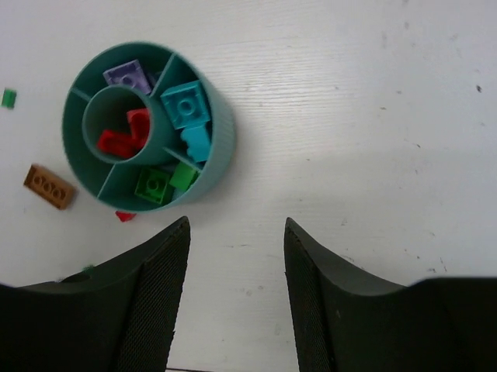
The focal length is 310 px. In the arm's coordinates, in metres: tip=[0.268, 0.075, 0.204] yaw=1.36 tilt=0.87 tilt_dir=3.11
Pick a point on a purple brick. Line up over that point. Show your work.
Purple brick: pixel (128, 74)
Where the gripper would land: (279, 200)
Gap right in the picture ≈ -0.136 m
Gap up in the picture ≈ 0.121 m
Picture right, in the arm's axes = (cos(yaw), sin(yaw)) = (cos(1.36), sin(1.36)) = (0.209, 0.978)
Picture up, in the arm's axes = (-sin(yaw), cos(yaw)) = (-0.978, 0.209)
Move = gap right * picture right + gap up * picture up = -0.136 * (0.209, 0.978) + 0.121 * (-0.978, 0.209) = (-0.147, -0.108) m
Goal = tip + move = (0.268, 0.075) + (-0.147, -0.108) = (0.121, -0.033) m
Distance to move = sqrt((-0.147)^2 + (-0.108)^2) = 0.182 m
Lined up before moving (within 0.02 m)? 0.182 >= 0.02, so no
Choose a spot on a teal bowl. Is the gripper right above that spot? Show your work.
Teal bowl: pixel (97, 106)
Where the gripper would land: (279, 200)
Gap right in the picture ≈ -0.139 m
Gap up in the picture ≈ 0.082 m
Picture right, in the arm's axes = (cos(yaw), sin(yaw)) = (cos(1.36), sin(1.36)) = (0.209, 0.978)
Picture up, in the arm's axes = (-sin(yaw), cos(yaw)) = (-0.978, 0.209)
Move = gap right * picture right + gap up * picture up = -0.139 * (0.209, 0.978) + 0.082 * (-0.978, 0.209) = (-0.109, -0.119) m
Goal = tip + move = (0.268, 0.075) + (-0.109, -0.119) = (0.159, -0.044) m
Distance to move = sqrt((-0.109)^2 + (-0.119)^2) = 0.161 m
Lined up (within 0.02 m)? 0.161 >= 0.02, so no
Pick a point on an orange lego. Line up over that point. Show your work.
Orange lego: pixel (43, 182)
Where the gripper would land: (279, 200)
Gap right in the picture ≈ -0.301 m
Gap up in the picture ≈ 0.016 m
Picture right, in the arm's axes = (cos(yaw), sin(yaw)) = (cos(1.36), sin(1.36)) = (0.209, 0.978)
Picture up, in the arm's axes = (-sin(yaw), cos(yaw)) = (-0.978, 0.209)
Move = gap right * picture right + gap up * picture up = -0.301 * (0.209, 0.978) + 0.016 * (-0.978, 0.209) = (-0.079, -0.291) m
Goal = tip + move = (0.268, 0.075) + (-0.079, -0.291) = (0.189, -0.216) m
Distance to move = sqrt((-0.079)^2 + (-0.291)^2) = 0.302 m
Lined up before moving (within 0.02 m)? 0.302 >= 0.02, so no
